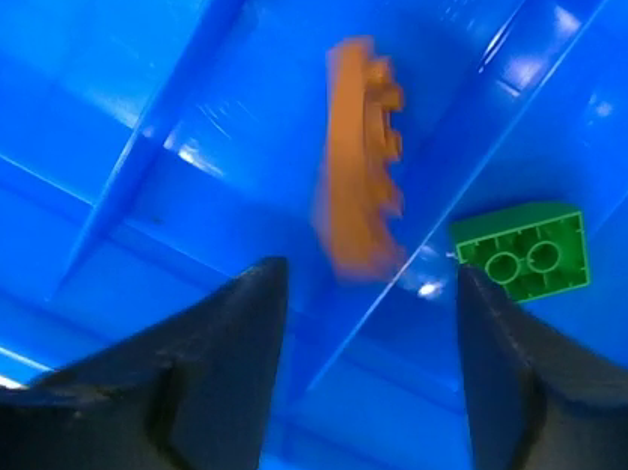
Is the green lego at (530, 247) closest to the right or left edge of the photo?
Right.
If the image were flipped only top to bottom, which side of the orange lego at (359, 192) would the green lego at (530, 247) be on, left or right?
Right.
